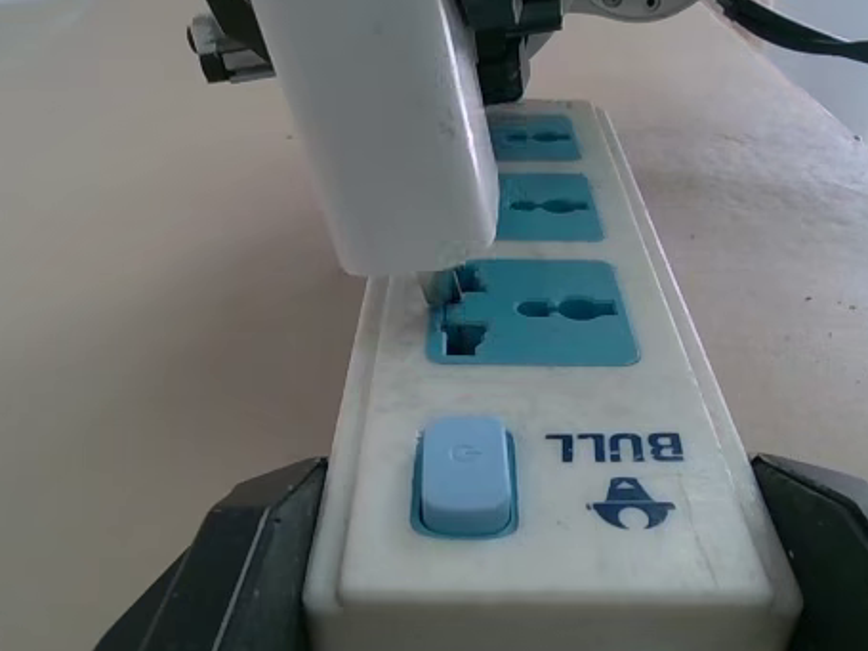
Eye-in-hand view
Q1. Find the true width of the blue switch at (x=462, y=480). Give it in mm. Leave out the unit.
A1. 12

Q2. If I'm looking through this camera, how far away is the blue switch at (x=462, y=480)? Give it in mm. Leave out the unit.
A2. 93

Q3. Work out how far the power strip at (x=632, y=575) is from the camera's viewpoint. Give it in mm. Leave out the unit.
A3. 86

